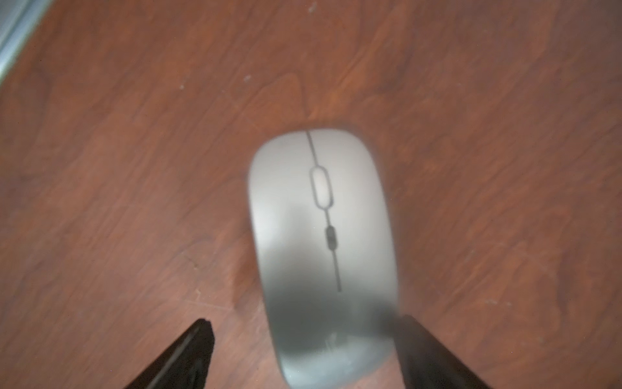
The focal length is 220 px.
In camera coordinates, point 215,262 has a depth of 0.114m.
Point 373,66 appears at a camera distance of 0.105m.
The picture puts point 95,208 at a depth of 0.113m.
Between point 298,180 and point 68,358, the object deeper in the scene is point 68,358.
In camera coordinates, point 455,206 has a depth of 0.110m.
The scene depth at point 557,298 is 0.113m.
